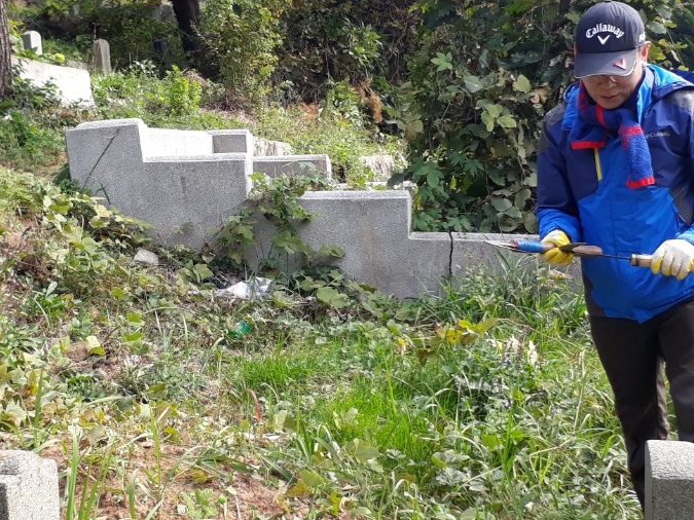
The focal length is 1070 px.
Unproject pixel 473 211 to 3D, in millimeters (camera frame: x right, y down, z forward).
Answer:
(796, -312, 6902)

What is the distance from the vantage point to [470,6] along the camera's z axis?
703cm

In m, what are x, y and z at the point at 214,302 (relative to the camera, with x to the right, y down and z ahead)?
(-0.77, 0.25, 6.16)

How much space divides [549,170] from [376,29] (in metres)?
11.8

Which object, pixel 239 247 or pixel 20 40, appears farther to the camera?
pixel 20 40

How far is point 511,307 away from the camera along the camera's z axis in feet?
19.1

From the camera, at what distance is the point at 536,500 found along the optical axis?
12.0 feet

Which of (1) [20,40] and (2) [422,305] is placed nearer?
(2) [422,305]

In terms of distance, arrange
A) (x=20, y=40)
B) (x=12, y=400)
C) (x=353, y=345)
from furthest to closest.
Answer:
(x=20, y=40)
(x=353, y=345)
(x=12, y=400)

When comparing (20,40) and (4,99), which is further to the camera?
(20,40)

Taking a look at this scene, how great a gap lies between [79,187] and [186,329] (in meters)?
1.91

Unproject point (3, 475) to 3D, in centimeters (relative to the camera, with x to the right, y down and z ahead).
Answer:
(-74, 47, 225)

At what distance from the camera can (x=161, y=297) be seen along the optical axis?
19.7 ft

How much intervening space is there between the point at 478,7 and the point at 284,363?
3205 millimetres

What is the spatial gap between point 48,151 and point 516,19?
11.3 feet

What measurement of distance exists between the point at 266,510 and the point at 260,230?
353 centimetres

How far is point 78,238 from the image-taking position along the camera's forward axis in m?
5.99

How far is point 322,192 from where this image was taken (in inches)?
269

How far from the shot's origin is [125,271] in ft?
19.6

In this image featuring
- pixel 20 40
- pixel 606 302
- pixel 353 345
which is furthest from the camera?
pixel 20 40

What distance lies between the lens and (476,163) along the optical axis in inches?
267

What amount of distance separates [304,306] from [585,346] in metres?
1.87

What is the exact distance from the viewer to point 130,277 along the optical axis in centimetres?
596
